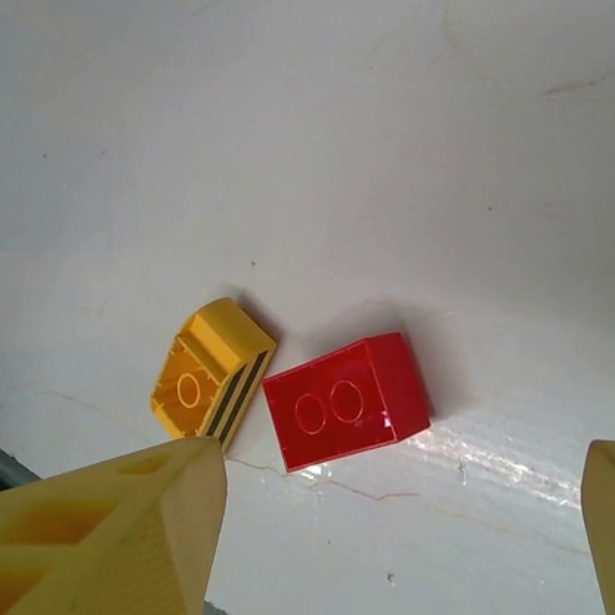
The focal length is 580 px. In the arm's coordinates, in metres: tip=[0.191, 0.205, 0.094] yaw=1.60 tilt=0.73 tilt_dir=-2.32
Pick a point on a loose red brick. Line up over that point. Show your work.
Loose red brick: pixel (348, 401)
Spot straight below the gripper: (562, 385)
Offset right in the image ≈ -0.060 m
Offset up in the image ≈ -0.008 m
Image right, in the arm's axes = (cos(yaw), sin(yaw)) = (cos(1.60), sin(1.60)) = (-0.029, 1.000)
Image up, in the arm's axes = (-sin(yaw), cos(yaw)) = (-1.000, -0.029)
Move = offset right * image right + offset up * image up = -0.060 * (-0.029, 1.000) + (-0.008) * (-1.000, -0.029) = (0.010, -0.060) m
New position = tip + move = (0.191, 0.205) + (0.010, -0.060) = (0.201, 0.145) m
Distance to move = sqrt(0.010^2 + (-0.060)^2) = 0.061 m
Already lined up (within 0.02 m)? 0.061 >= 0.02, so no
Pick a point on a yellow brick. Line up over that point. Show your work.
Yellow brick: pixel (210, 371)
Spot straight below the gripper: (562, 385)
Offset right in the image ≈ -0.122 m
Offset up in the image ≈ -0.005 m (as if seen from straight overhead; perspective puts the point's pixel above the landing spot)
Image right, in the arm's axes = (cos(yaw), sin(yaw)) = (cos(1.60), sin(1.60)) = (-0.029, 1.000)
Image up, in the arm's axes = (-sin(yaw), cos(yaw)) = (-1.000, -0.029)
Move = offset right * image right + offset up * image up = -0.122 * (-0.029, 1.000) + (-0.005) * (-1.000, -0.029) = (0.009, -0.122) m
New position = tip + move = (0.191, 0.205) + (0.009, -0.122) = (0.200, 0.083) m
Distance to move = sqrt(0.009^2 + (-0.122)^2) = 0.122 m
Already lined up (within 0.02 m)? 0.122 >= 0.02, so no
